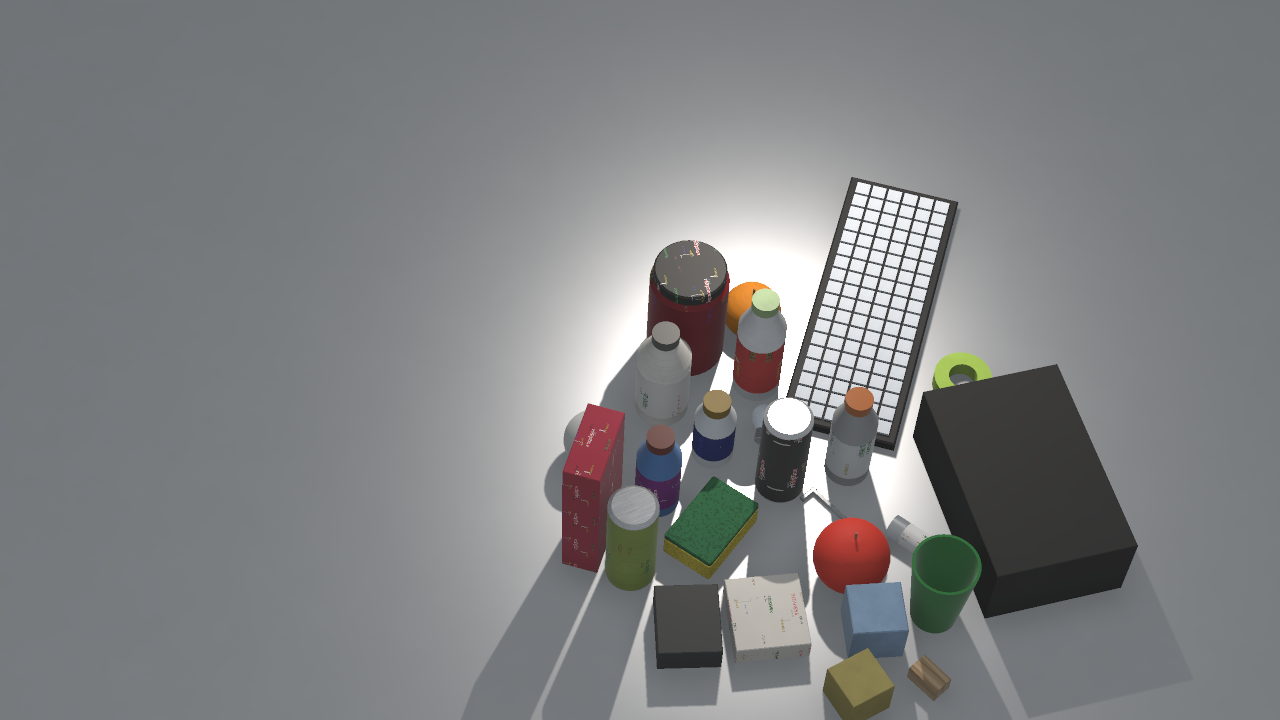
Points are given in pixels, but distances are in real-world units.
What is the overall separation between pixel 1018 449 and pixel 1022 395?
7.0 cm

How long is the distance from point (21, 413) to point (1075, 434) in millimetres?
1146

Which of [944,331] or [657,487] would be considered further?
[944,331]

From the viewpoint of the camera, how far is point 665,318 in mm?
2516

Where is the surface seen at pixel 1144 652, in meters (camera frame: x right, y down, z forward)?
(0.527, 0.305, 2.419)

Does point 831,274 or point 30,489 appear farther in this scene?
point 831,274

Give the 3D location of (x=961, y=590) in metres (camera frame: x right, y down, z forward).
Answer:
(0.324, 0.233, 2.338)

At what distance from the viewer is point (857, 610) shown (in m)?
2.37

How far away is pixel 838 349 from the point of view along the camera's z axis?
260.7 centimetres

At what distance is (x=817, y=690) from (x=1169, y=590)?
40.0 cm

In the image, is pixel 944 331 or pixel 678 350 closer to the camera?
pixel 678 350

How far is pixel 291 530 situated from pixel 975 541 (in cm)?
72.3

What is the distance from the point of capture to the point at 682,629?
2.38 m

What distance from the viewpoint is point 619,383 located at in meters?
2.59

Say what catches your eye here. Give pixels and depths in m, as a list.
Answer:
- box (1024, 489): 2.423 m

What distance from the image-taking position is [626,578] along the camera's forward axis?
241.5 cm

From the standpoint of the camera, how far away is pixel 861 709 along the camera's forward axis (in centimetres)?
233.3

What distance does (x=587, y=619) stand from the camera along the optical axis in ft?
7.94
